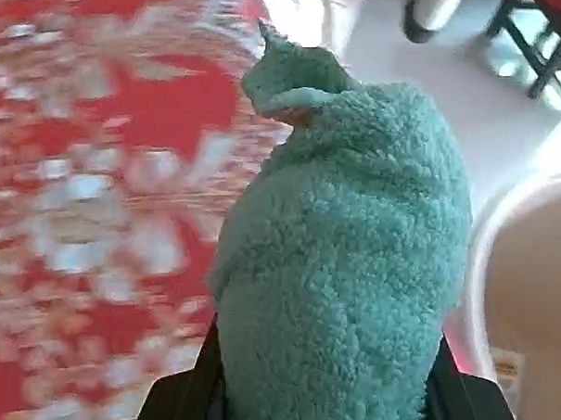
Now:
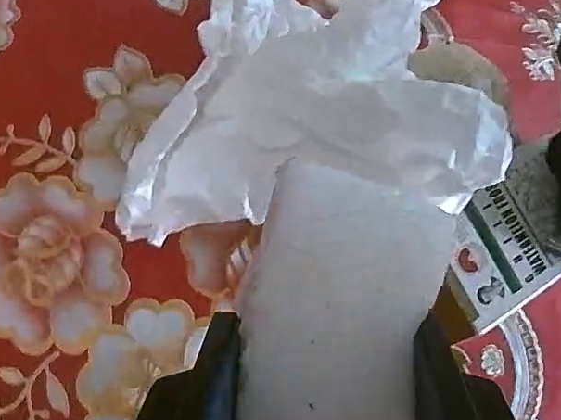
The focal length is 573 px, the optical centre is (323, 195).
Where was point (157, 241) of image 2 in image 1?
out of view
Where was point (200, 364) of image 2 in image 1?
on the gripper
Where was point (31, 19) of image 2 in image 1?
out of view
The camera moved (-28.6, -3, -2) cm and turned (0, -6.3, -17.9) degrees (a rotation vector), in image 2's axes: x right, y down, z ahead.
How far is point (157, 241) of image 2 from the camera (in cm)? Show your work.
Match in image 1: out of view, so can't triangulate
Depth by eye ≈ 17.5 cm
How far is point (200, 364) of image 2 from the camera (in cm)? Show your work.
Match in image 1: it moves with the camera, so can't triangulate
Depth by eye ≈ 9.4 cm
